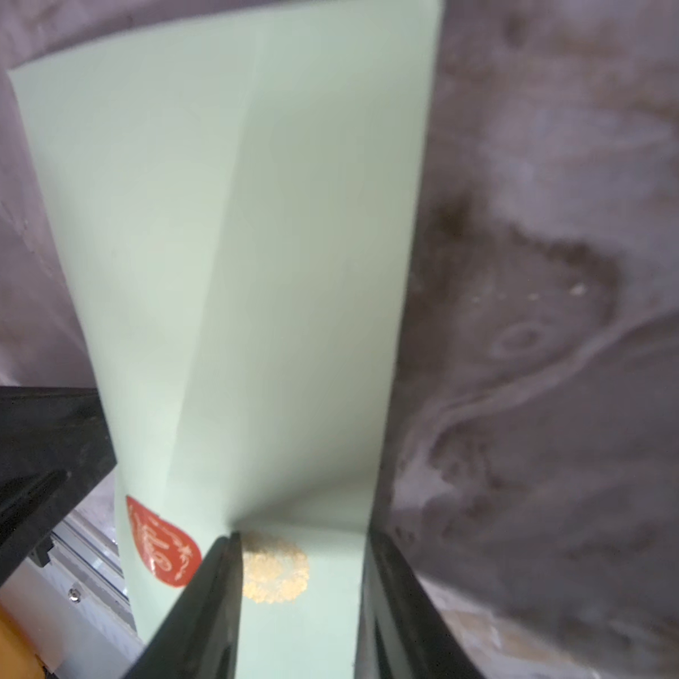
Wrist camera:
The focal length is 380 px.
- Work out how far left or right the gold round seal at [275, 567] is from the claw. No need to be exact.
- Left by 8 millimetres
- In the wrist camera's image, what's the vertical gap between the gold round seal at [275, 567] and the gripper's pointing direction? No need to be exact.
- Down by 8 millimetres
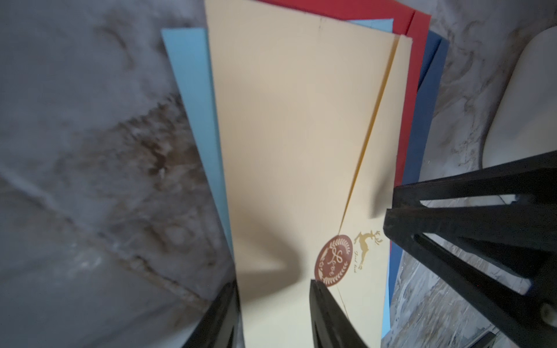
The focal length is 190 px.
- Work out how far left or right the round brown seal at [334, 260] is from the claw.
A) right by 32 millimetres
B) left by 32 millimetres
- A
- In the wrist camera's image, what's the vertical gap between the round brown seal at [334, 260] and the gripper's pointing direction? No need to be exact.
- Up by 5 millimetres
